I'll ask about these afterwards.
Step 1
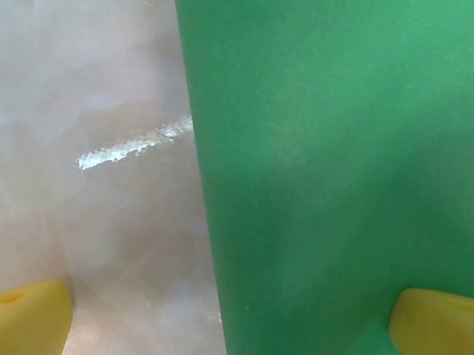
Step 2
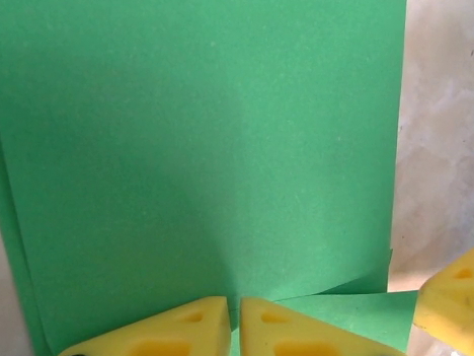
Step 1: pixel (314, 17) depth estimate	0.070 metres
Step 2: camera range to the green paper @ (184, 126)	0.075 metres
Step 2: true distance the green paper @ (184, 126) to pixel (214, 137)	0.007 metres
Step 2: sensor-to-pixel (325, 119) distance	0.096 metres
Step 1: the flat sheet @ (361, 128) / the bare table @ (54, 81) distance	0.069 metres
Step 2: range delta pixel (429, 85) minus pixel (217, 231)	0.034 metres
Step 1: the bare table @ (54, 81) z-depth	0.083 metres
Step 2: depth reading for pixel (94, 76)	0.063 metres
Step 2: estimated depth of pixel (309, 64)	0.089 metres
